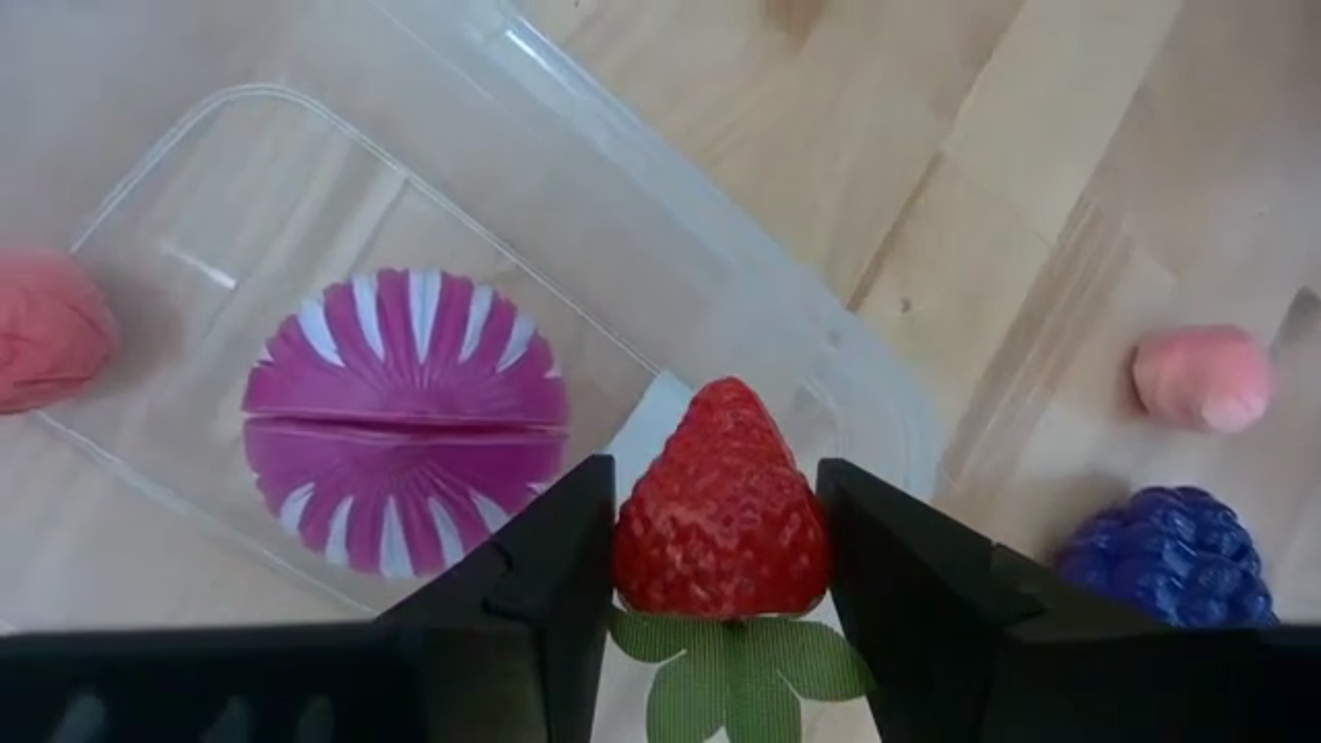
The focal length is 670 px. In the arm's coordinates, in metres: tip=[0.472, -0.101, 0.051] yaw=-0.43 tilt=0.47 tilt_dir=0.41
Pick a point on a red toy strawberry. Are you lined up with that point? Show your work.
Red toy strawberry: pixel (721, 506)
Where the gripper would land: (727, 494)
Error right in the picture ≈ -0.010 m
Error up in the picture ≈ 0.002 m
Picture right, in the arm's axes = (cos(yaw), sin(yaw)) = (cos(-0.43), sin(-0.43)) = (0.909, -0.417)
Picture up, in the arm's axes = (-sin(yaw), cos(yaw)) = (0.417, 0.909)
Move = error right * picture right + error up * picture up = -0.010 * (0.909, -0.417) + 0.002 * (0.417, 0.909) = (-0.008, 0.006) m
Goal = tip + move = (0.472, -0.101) + (-0.008, 0.006) = (0.464, -0.095) m
Distance to move = sqrt((-0.008)^2 + 0.006^2) = 0.010 m
Lined up (within 0.02 m)? 0.010 < 0.02, so yes
